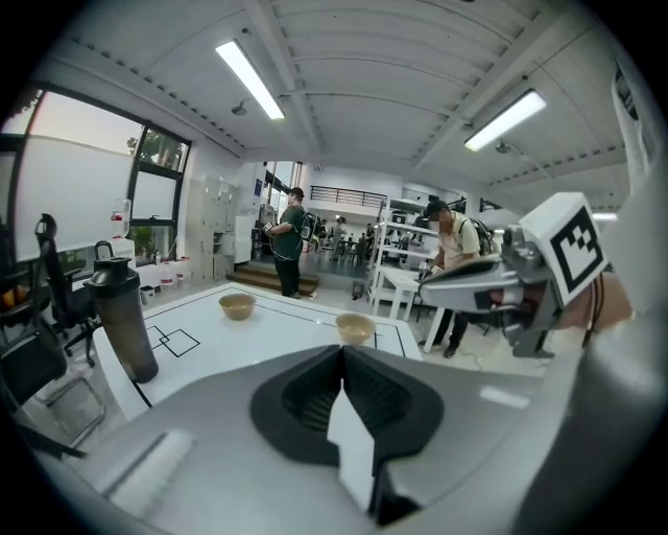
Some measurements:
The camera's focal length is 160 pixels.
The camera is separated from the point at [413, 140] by 209.2 centimetres.
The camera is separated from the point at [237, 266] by 308.8 centimetres.
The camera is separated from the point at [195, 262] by 209.8 centimetres.
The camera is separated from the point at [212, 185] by 202.3 centimetres.
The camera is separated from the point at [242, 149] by 282.8 centimetres.
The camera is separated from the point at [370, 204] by 538.9 centimetres.
